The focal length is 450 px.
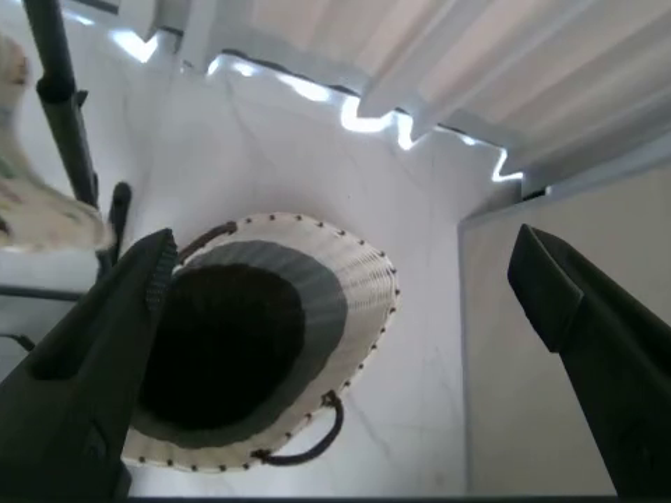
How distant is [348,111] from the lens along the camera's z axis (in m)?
1.350

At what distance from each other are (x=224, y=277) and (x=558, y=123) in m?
1.101

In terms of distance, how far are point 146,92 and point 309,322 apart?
70.6 centimetres

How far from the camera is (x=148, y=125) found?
1.097 meters

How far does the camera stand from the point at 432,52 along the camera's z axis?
3.666 feet

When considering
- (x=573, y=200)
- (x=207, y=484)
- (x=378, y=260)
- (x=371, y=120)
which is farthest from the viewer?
(x=371, y=120)

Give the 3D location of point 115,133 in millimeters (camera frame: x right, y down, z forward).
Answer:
(-536, -287, 1061)

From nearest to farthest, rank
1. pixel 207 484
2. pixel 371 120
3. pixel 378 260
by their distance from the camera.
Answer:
pixel 378 260 < pixel 207 484 < pixel 371 120

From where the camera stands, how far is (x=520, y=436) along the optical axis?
1161 millimetres

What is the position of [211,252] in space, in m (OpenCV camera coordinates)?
(-0.237, 0.001, 0.845)

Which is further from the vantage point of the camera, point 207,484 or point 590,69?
point 590,69

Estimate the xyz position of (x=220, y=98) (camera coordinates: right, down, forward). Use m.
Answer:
(-0.311, -0.410, 1.190)

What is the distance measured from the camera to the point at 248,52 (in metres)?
1.204

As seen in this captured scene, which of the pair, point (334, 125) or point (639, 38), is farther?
point (334, 125)

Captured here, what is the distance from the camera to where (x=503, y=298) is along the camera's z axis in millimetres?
1281

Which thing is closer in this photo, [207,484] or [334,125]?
[207,484]

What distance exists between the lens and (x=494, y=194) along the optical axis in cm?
153.4

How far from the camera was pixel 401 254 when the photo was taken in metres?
1.347

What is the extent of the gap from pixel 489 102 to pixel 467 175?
24.7 cm

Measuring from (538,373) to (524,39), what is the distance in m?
0.800

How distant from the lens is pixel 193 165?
1.130m

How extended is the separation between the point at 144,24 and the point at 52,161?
392 millimetres

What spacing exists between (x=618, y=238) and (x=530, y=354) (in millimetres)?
350
